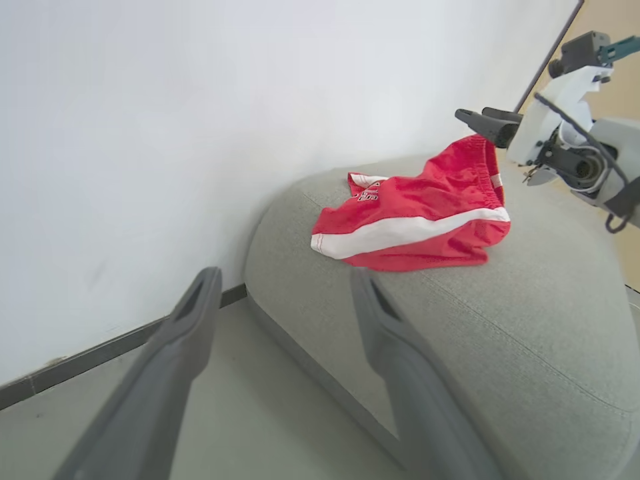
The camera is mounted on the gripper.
Q: Which is more close to camera, the spot at pixel (97, 302) or the spot at pixel (567, 338)?
A: spot at pixel (567, 338)
Q: Which has the larger distance to the camera, the spot at pixel (30, 41) or the grey seat at pixel (532, 319)?
A: grey seat at pixel (532, 319)
Q: How far off is the dark baseboard at pixel (66, 363) from whoever took this picture (centimeters)?
A: 44.9
Q: How far is the spot at pixel (349, 91) from where the picture was taken (centimeters)?
A: 59.4
Q: Any idea how far the spot at pixel (30, 41) is from the grey seat at pixel (532, 319) (centimeters)?
A: 57.4
Q: Compared with the spot at pixel (72, 120), is the spot at pixel (254, 347) closer to the camera?
A: no
